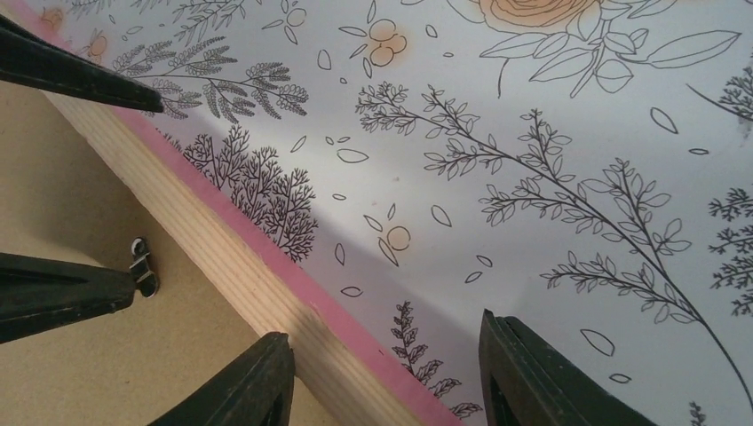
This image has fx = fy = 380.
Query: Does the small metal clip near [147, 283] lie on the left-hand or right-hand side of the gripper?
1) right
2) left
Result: 2
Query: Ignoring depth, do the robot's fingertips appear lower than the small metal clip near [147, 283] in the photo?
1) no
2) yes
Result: 2
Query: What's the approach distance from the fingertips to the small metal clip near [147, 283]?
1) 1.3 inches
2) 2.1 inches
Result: 1
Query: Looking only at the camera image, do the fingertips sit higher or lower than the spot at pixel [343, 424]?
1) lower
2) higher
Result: 2
